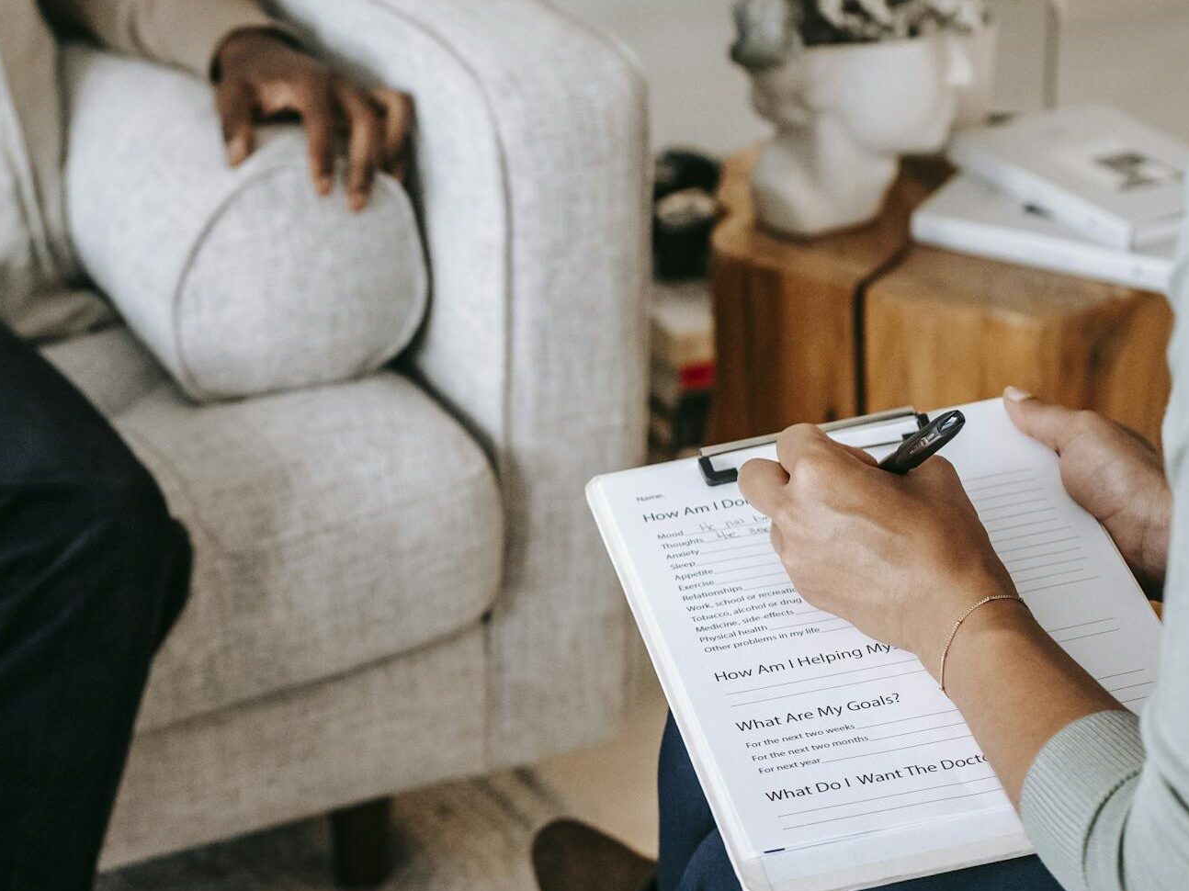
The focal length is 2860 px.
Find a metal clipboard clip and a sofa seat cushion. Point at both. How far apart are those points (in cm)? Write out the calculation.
Metal clipboard clip: pixel (771, 436), depth ~ 148.9 cm
Sofa seat cushion: pixel (254, 625), depth ~ 180.9 cm
Offset in the image plane ~ 28.6 cm
Depth offset = 180.9 - 148.9 = 32.0 cm
Total distance = sqrt(offset in the image plane**2 + depth offset**2) = sqrt(28.6**2 + 32.0**2) = 42.9 cm
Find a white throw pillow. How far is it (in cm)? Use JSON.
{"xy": [231, 241], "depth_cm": 187.7}
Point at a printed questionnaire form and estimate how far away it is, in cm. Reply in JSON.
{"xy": [849, 697], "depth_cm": 130.3}
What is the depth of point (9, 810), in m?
1.684
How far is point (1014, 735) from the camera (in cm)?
122.6
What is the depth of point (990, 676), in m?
1.243
